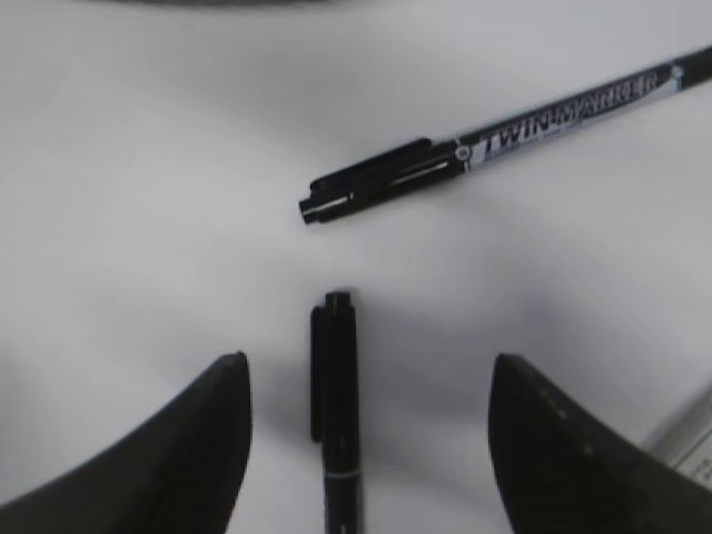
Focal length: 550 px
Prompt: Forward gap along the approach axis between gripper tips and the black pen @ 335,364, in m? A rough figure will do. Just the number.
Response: 0.04

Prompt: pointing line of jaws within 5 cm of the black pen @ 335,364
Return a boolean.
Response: true

